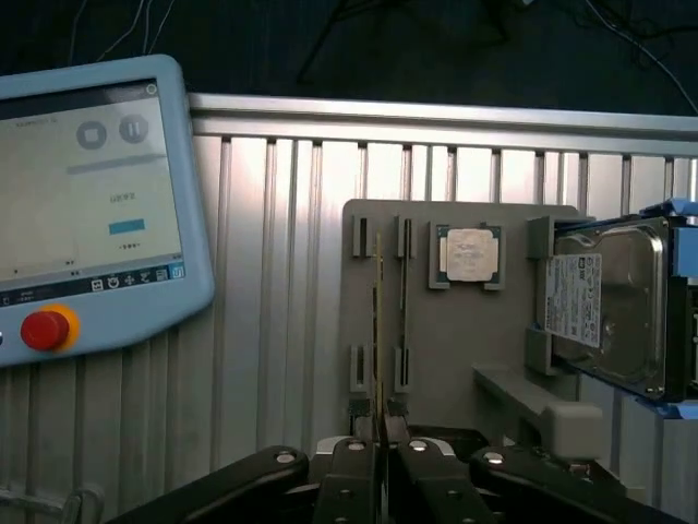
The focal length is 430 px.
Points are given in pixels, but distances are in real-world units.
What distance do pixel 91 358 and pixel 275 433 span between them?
0.569 ft

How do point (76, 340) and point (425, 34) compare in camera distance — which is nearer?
point (76, 340)

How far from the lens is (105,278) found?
338mm

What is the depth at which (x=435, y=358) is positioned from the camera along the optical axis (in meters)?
0.370

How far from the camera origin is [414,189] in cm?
37.9

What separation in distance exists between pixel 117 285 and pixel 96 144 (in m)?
0.115

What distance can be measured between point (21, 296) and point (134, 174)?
0.430ft

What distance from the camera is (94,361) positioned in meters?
0.370

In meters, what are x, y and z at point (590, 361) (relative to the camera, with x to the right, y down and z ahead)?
(0.164, 0.064, 0.287)

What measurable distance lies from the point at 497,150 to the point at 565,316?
15.8cm

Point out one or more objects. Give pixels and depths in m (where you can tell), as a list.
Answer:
- holder (457,350): 0.371 m
- silver processor (471,254): 0.359 m
- ram (377,316)
- hard drive (604,300): 0.272 m
- teach pendant (88,207): 0.342 m

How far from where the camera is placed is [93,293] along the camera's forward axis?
1.094 ft

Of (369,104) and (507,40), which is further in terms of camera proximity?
(507,40)

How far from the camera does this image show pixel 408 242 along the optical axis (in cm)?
34.2

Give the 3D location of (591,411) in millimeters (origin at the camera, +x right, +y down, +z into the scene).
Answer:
(136, 80, 238)

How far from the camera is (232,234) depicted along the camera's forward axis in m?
0.373

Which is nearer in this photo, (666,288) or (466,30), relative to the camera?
(666,288)

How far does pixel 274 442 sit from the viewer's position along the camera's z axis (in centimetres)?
37.3
